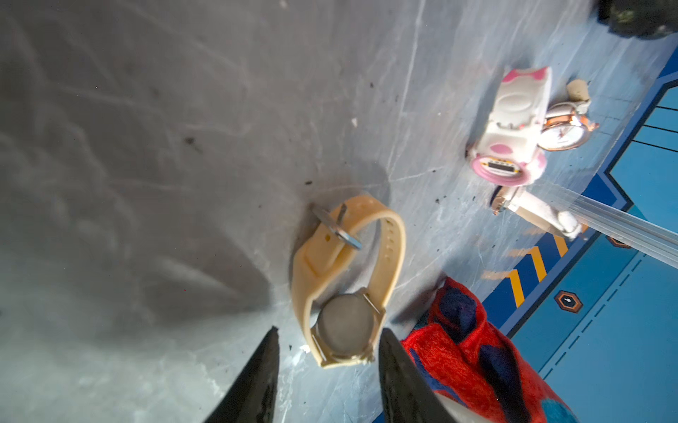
[request] If a hook dragged the cloth at (471,366) horizontally until it reached the nearer side edge of the picture, would it move right or left?
[reply] right
[request] Suppose the cloth at (471,366) and a cup placed at the exact middle of the image trade positions. Which way does the cloth at (471,366) travel, left or right?
[reply] left
